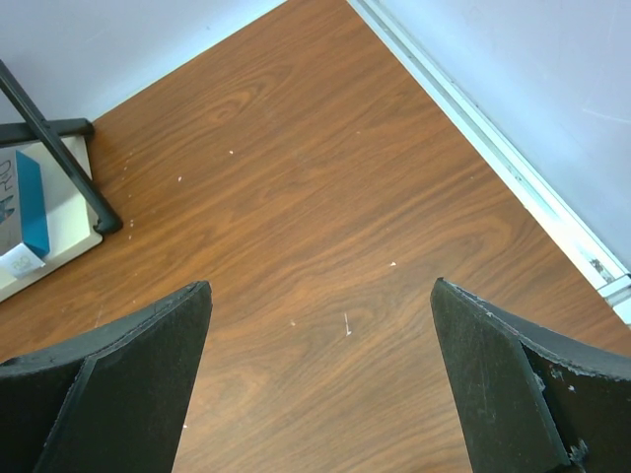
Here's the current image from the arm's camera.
Could you estimate how far pixel [531, 426] is from the camera? (in mm) Digits only. 78
Depth-wise, which is further back, pixel [437, 23] or pixel [76, 393]? pixel [437, 23]
Pixel [253, 44] is how far from the camera? (in mm) Digits only. 620
